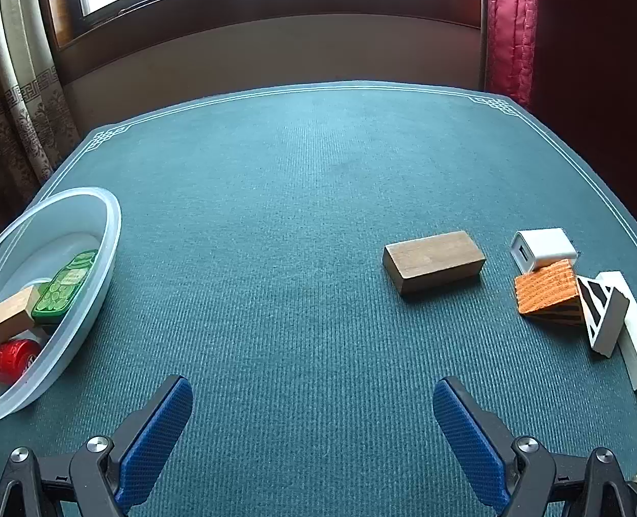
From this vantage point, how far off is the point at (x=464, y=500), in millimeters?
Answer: 96 mm or so.
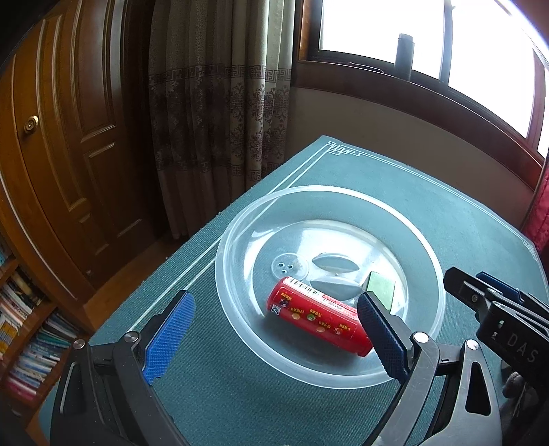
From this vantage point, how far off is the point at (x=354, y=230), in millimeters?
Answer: 253 mm or so.
